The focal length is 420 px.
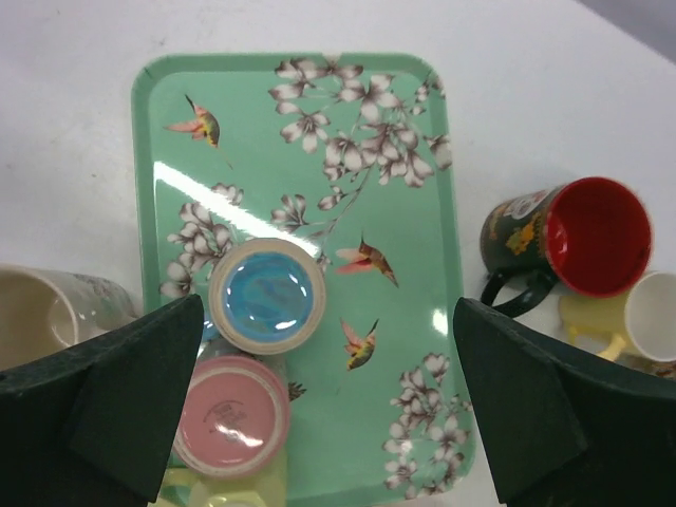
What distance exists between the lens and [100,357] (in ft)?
0.283

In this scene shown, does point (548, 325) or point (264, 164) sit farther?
point (548, 325)

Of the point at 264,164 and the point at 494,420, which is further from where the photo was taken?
the point at 264,164

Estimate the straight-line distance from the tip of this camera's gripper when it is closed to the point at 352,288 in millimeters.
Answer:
270

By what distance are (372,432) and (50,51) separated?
1.578 ft

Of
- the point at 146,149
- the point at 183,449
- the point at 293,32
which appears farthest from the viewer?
the point at 293,32

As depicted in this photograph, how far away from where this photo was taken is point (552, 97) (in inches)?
18.43

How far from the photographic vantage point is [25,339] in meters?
0.335

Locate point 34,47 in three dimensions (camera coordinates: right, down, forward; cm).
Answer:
(-28.2, -19.2, 38.5)

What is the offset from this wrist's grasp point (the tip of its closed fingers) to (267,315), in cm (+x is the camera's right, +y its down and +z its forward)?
(-4.5, 2.6, 14.2)

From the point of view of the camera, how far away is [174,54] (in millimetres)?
397

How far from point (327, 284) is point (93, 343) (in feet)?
1.057

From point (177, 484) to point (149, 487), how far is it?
12.26 inches

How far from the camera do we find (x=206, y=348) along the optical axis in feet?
0.989

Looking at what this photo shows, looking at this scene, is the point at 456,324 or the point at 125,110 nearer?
the point at 456,324

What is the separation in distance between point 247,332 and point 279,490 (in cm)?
13.1

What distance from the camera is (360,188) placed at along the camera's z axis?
424 mm

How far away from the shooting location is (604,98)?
0.479 meters

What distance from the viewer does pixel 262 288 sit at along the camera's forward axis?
0.292 m

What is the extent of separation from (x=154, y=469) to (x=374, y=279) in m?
0.327

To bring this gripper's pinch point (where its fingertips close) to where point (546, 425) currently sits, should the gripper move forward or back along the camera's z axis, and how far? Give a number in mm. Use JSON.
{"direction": "back", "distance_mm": 65}

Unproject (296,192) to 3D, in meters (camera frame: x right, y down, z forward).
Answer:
(-0.039, -0.059, 0.414)

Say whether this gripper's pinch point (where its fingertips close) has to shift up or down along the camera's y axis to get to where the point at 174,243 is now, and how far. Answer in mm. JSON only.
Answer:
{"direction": "up", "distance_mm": 27}

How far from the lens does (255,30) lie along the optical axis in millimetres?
418

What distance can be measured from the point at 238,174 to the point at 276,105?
0.080 metres

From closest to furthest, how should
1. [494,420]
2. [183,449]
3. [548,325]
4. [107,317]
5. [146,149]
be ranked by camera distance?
1. [494,420]
2. [183,449]
3. [107,317]
4. [146,149]
5. [548,325]

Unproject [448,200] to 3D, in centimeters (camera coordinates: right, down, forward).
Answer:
(11.6, -5.3, 42.8)
